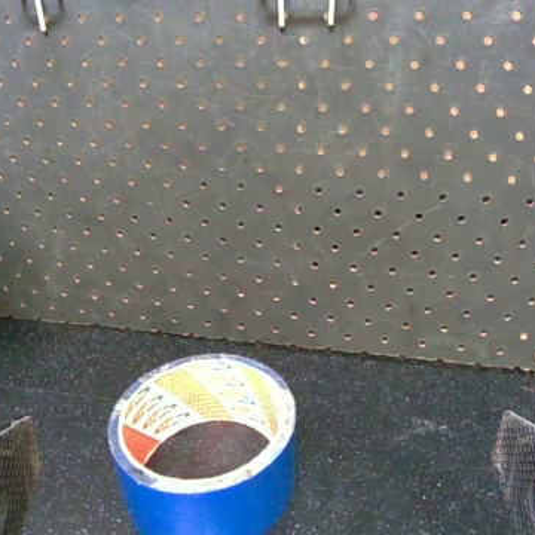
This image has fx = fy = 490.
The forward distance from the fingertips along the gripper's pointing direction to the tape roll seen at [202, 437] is 134 mm.
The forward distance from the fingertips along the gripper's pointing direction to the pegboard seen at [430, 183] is 215 mm.
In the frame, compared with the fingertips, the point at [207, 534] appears lower.
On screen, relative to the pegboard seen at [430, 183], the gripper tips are lower.
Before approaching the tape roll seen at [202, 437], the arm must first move 41 mm left and 149 mm down.
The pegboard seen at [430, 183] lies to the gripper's right.
